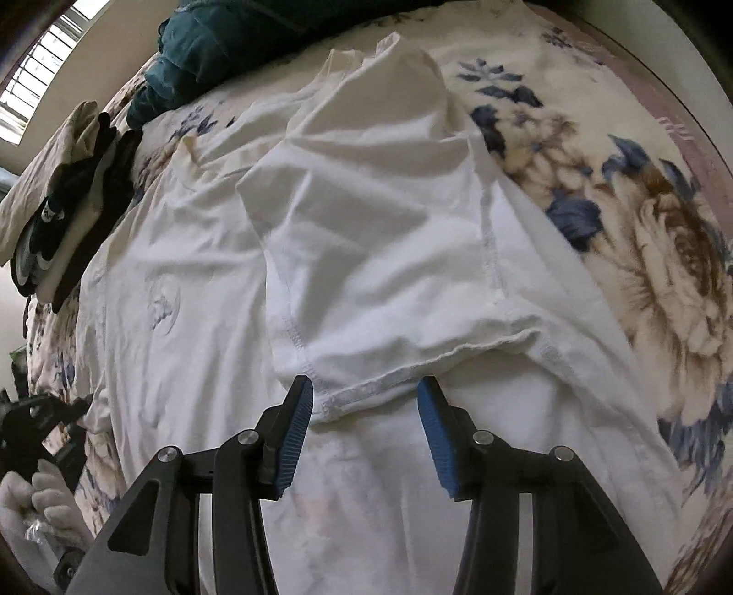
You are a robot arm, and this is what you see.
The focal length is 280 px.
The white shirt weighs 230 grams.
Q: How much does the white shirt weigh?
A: The white shirt weighs 230 grams.
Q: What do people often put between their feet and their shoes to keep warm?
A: Socks
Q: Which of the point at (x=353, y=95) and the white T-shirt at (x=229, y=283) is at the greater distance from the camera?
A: The white T-shirt at (x=229, y=283) is the more distant one.
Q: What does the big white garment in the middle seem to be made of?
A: It seems to be made of a soft knit fabric, probably cotton.
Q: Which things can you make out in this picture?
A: White shirt, floral bedding, teal cloth, folded clothes, gripper fingers
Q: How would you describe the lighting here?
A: Soft and fairly dim, with a bright window
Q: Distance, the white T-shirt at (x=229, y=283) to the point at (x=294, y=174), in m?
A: Roughly 0.080 meters in a straight line.
